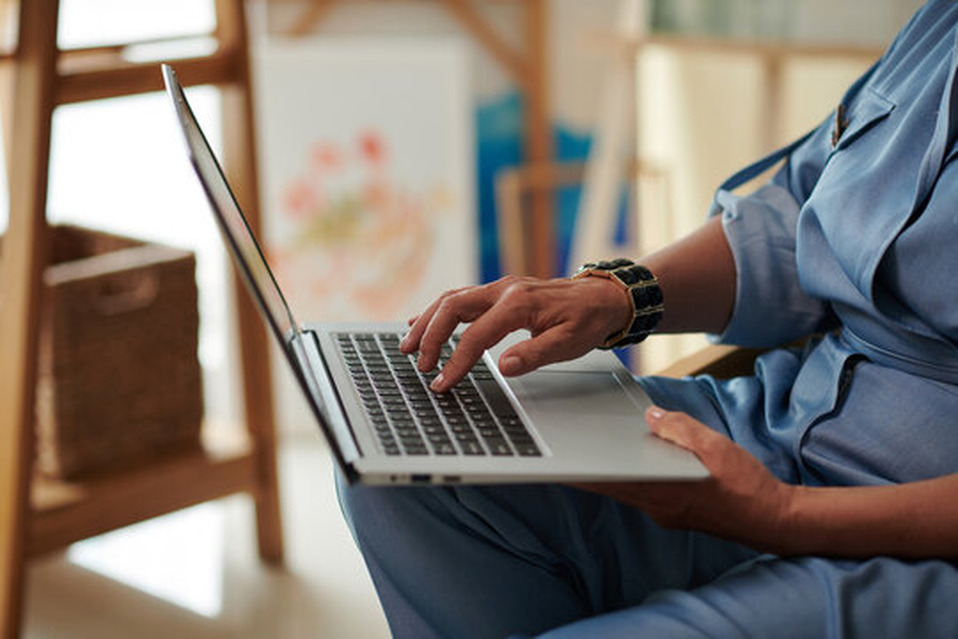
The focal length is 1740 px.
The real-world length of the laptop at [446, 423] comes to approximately 41 cm.
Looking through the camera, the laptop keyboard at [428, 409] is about 108 cm away.
